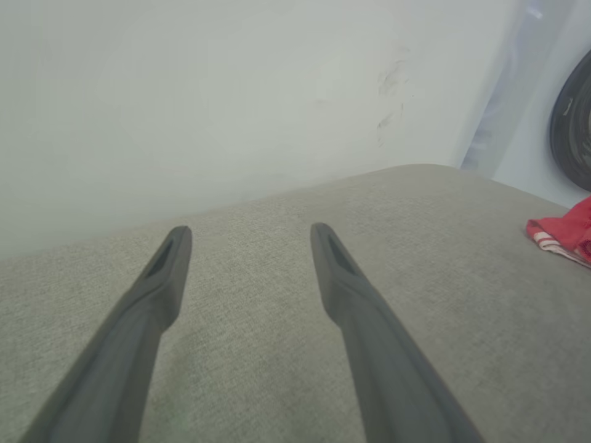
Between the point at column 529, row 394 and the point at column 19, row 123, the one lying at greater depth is the point at column 19, row 123.
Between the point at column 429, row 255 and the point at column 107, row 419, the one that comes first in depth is the point at column 107, row 419.
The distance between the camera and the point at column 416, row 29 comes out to 60.0 cm.
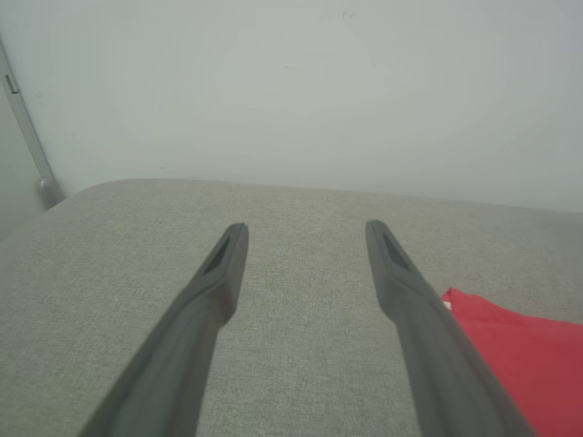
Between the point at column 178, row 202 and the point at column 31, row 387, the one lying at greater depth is the point at column 178, row 202.
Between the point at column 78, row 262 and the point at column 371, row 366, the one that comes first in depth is the point at column 371, row 366.
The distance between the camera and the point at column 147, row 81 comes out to 59.9 cm.
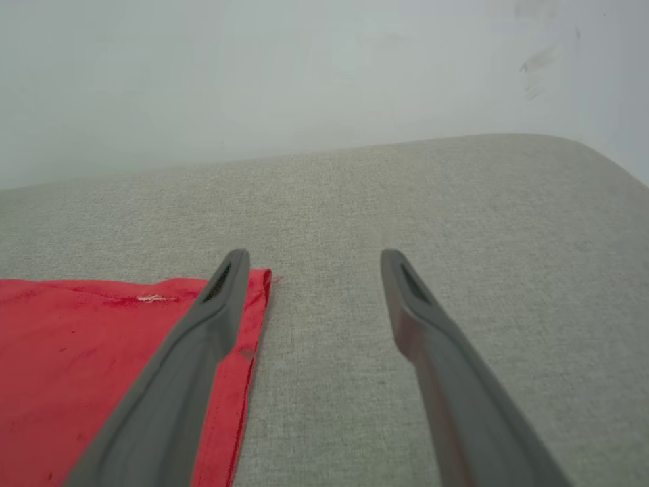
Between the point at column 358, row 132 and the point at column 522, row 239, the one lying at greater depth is the point at column 358, row 132.
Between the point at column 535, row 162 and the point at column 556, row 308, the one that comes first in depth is the point at column 556, row 308.
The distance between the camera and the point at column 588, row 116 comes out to 53.0 cm.
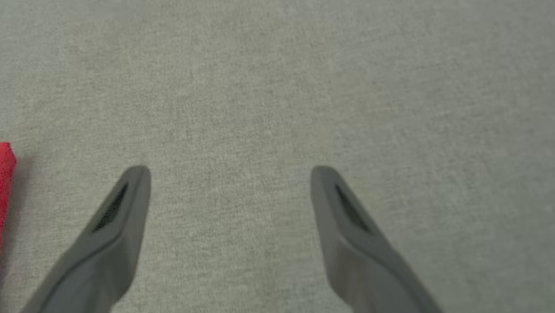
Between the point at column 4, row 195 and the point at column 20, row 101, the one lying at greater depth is the point at column 20, row 101.
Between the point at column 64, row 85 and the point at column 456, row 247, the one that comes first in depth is the point at column 456, row 247.
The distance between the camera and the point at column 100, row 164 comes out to 21.7 cm.
